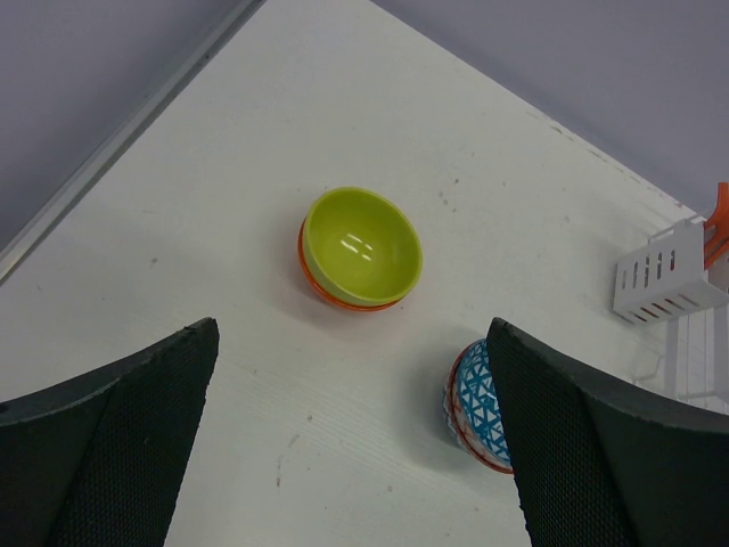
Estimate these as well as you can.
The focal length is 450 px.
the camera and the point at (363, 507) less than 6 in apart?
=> No.
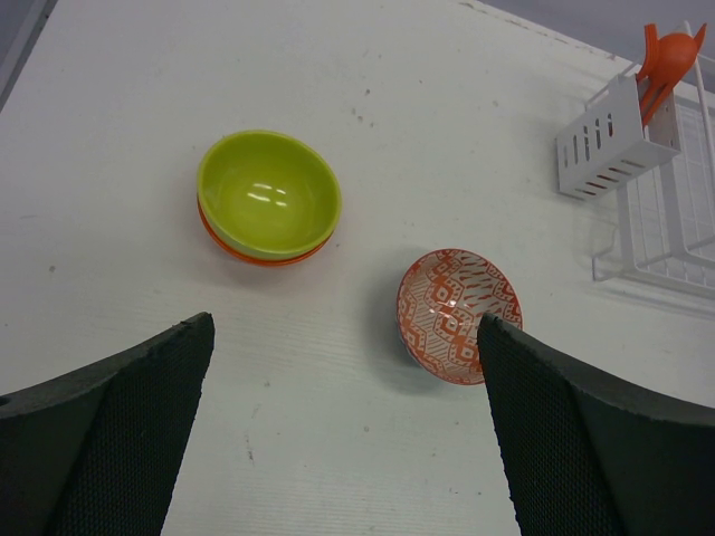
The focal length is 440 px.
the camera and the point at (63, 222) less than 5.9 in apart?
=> No.
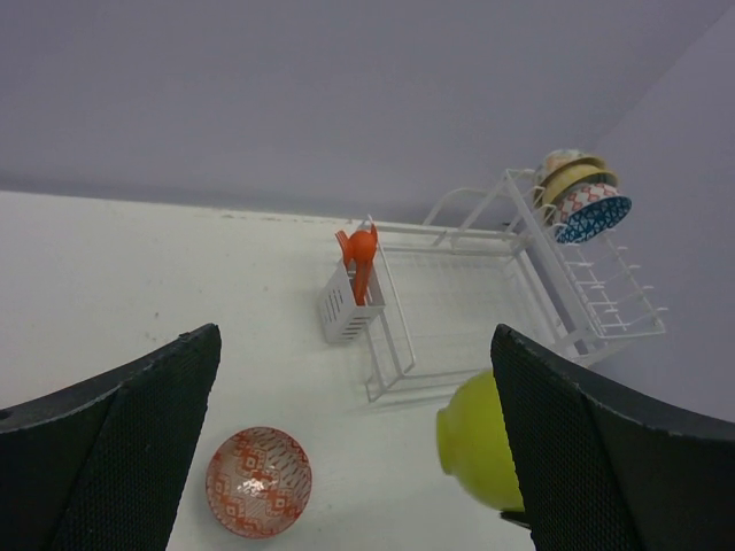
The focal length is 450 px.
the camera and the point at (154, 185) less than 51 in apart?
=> Yes.
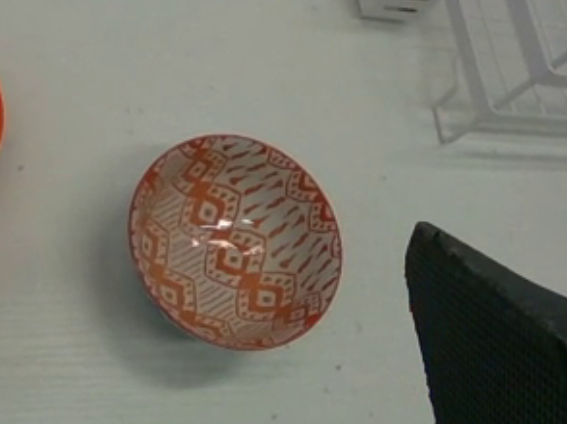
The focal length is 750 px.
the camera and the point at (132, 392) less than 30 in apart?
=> Yes.
